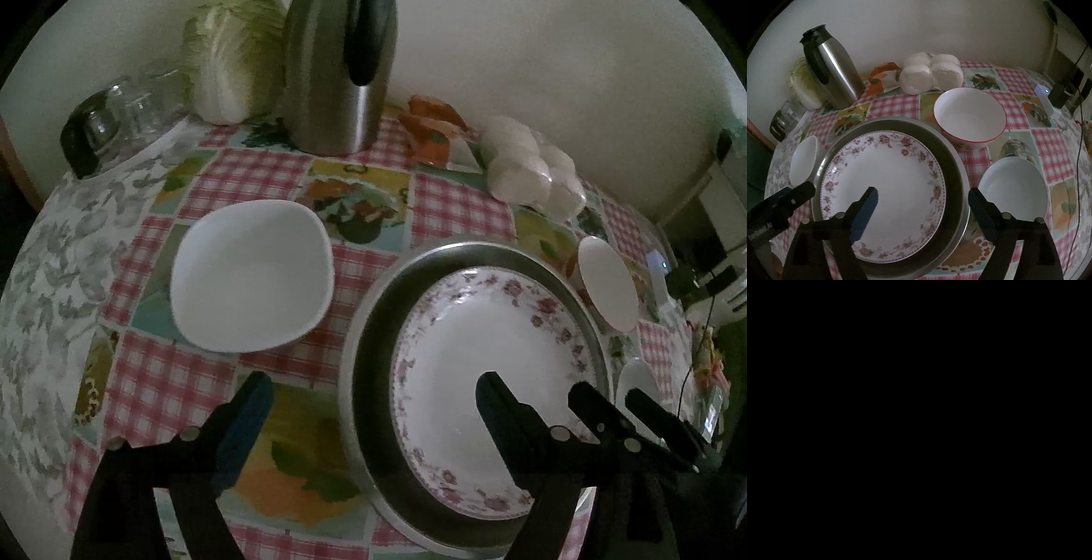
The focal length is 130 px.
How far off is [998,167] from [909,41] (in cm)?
45.6

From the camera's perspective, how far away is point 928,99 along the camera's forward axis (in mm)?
285

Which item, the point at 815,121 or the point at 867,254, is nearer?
the point at 867,254

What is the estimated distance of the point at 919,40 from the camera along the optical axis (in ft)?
1.083

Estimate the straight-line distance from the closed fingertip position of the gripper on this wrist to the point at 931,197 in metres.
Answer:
0.035

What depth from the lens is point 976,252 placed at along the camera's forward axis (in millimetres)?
141

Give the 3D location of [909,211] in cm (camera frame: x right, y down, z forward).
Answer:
(-1.5, 7.7, 16.0)

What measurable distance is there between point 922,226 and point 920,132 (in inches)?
4.79

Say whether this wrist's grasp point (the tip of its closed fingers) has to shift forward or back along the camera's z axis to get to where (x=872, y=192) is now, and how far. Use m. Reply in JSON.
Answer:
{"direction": "back", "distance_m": 0.032}

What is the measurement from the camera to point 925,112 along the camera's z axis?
0.882ft

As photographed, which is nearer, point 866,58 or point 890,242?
point 890,242

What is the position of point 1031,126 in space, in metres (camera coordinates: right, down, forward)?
(0.243, -0.055, 0.217)

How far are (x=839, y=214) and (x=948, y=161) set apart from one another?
12.8 cm

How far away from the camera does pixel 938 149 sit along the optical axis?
0.548ft

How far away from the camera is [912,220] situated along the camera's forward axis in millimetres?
152

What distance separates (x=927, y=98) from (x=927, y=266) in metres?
0.306

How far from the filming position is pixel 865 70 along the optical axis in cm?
41.8

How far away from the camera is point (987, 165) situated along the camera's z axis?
201mm

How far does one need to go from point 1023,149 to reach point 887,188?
25.3cm

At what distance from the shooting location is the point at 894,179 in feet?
0.602

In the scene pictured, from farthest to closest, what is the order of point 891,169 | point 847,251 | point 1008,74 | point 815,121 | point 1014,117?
point 815,121 → point 1008,74 → point 1014,117 → point 891,169 → point 847,251

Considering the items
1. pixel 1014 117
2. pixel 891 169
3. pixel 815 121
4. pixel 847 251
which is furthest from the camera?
pixel 815 121

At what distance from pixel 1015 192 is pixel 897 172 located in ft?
0.578

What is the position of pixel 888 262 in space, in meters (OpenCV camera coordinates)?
(-0.036, 0.123, 0.105)

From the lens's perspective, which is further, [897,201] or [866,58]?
[866,58]

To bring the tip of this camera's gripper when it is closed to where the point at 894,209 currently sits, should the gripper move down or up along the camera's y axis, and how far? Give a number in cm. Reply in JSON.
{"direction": "down", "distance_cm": 4.2}

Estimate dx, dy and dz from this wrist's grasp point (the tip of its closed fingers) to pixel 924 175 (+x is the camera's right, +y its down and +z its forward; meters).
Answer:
(0.003, -0.006, 0.042)
